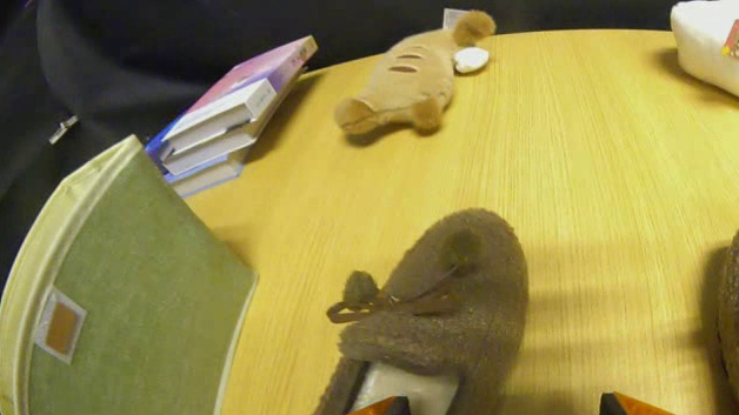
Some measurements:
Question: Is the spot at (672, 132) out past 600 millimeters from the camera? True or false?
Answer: False

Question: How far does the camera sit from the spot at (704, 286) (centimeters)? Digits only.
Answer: 16.4

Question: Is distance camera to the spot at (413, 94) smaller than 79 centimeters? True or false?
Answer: True

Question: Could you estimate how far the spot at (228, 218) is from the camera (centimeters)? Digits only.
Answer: 43.5

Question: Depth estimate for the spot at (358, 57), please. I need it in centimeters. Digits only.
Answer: 73.1

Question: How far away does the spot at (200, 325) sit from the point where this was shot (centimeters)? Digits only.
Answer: 26.8

